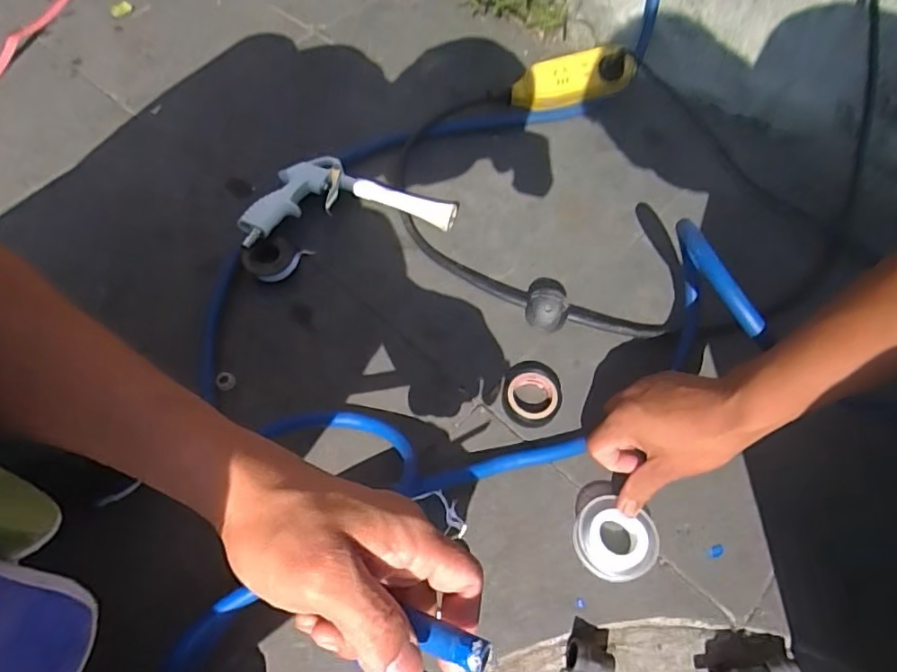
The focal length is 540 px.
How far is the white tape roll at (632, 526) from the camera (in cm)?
49.0
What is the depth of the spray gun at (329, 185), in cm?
64.0
